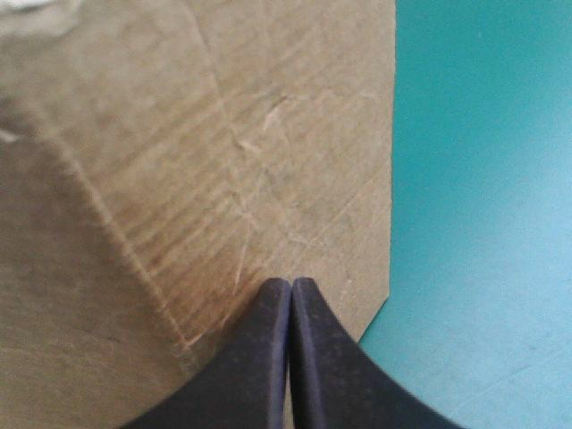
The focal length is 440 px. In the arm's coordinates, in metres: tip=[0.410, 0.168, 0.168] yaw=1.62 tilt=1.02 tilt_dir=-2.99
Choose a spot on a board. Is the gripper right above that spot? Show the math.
Board: at (180, 179)
Going straight down, the gripper lands at: (321, 397)
Gap right in the picture ~ -0.012 m
Gap up in the picture ~ 0.002 m
Picture right, in the arm's axes = (cos(yaw), sin(yaw)) = (cos(1.62), sin(1.62)) = (-0.049, 0.999)
Picture up, in the arm's axes = (-sin(yaw), cos(yaw)) = (-0.999, -0.049)
Move = gap right * picture right + gap up * picture up = -0.012 * (-0.049, 0.999) + 0.002 * (-0.999, -0.049) = (-0.001, -0.012) m
Target = tip + move = (0.410, 0.168) + (-0.001, -0.012) = (0.409, 0.156) m
Distance to move = sqrt((-0.001)**2 + (-0.012)**2) = 0.012 m
Lined up (within 0.02 m)? 0.012 < 0.02, so yes
